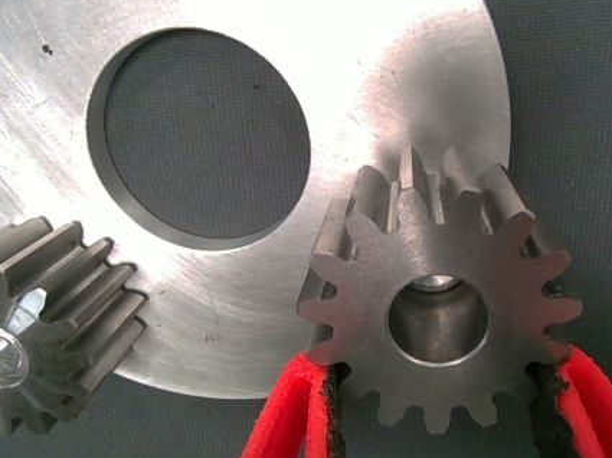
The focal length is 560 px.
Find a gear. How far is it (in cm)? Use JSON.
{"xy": [432, 294], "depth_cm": 9.8}
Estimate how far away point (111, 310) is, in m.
0.13
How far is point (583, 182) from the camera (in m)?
0.13
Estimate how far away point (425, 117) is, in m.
0.12
